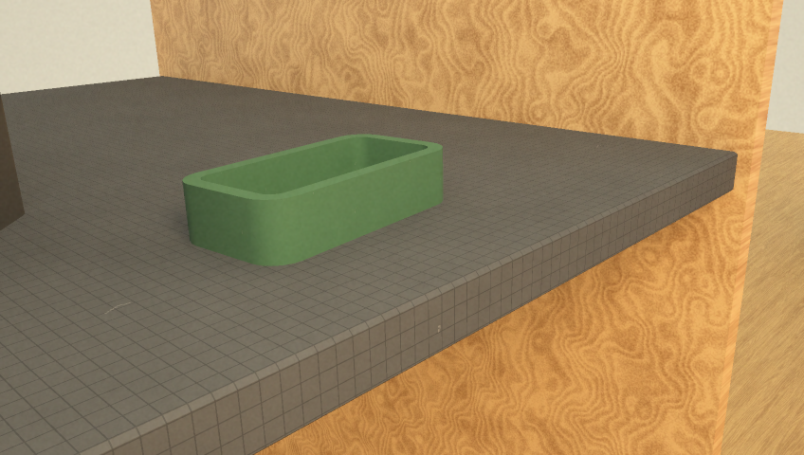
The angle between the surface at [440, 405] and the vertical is 0 degrees.
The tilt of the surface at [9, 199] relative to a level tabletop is 90 degrees.
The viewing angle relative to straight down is 71 degrees.
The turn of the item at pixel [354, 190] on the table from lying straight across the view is 51 degrees.
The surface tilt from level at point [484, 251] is 0 degrees.
